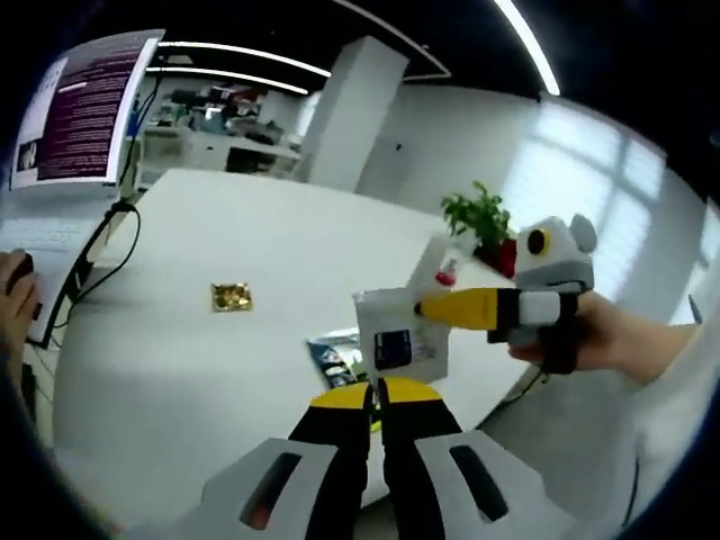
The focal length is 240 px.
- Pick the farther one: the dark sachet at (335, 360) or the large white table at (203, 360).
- The dark sachet.
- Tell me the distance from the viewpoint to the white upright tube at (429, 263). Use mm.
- 313mm.
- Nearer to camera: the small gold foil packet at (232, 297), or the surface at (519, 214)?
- The small gold foil packet at (232, 297).
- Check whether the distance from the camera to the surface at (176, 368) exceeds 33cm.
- No.
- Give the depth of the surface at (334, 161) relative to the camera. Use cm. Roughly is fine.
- 282cm.
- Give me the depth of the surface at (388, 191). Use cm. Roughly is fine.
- 351cm.
